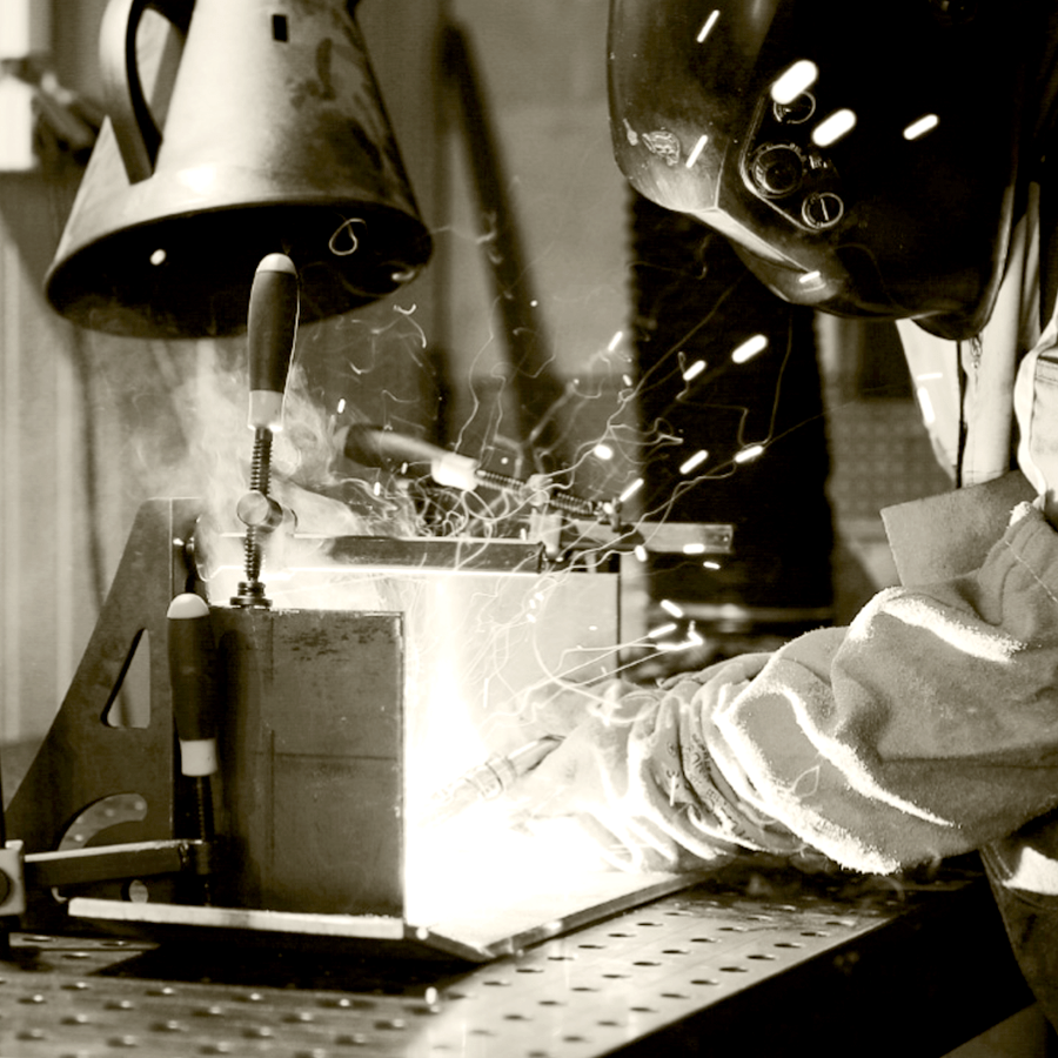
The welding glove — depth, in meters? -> 1.46m
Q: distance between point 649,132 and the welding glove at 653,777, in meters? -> 0.50m
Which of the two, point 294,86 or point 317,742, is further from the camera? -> point 294,86
